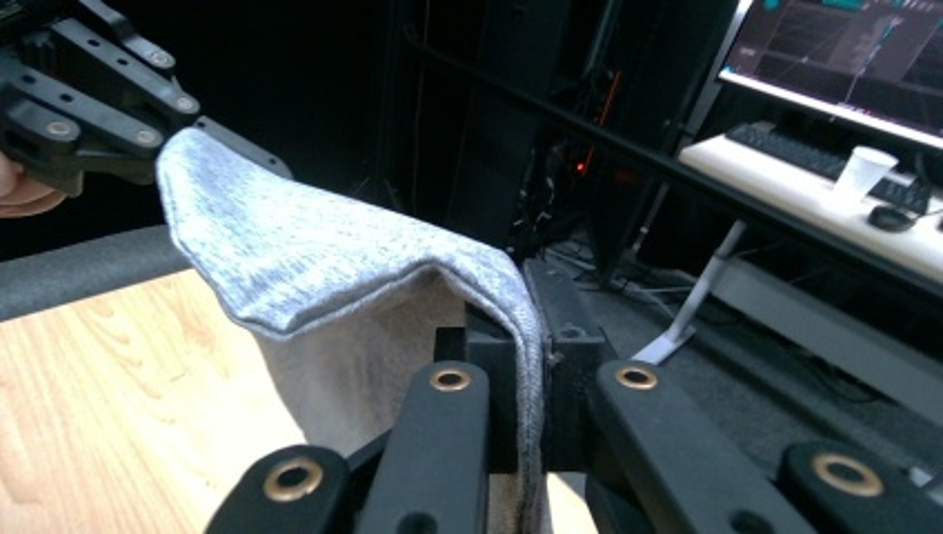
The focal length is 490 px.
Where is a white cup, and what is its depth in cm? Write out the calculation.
Position in the image: (861, 170)
Edges: (836, 195), (880, 151)
Size in the image = √((880 − 836)² + (195 − 151)²) = 62 px
Physical size ≈ 12.0 cm
Depth = focal length × physical size / size in the image = 490 × 12.0 / 62 = 94.8 cm
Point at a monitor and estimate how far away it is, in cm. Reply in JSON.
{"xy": [846, 54], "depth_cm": 109.7}
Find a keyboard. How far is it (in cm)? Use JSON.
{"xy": [801, 145], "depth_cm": 117.1}
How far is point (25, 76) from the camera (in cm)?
15.6
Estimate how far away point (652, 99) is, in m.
1.48
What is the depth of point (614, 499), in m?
0.07
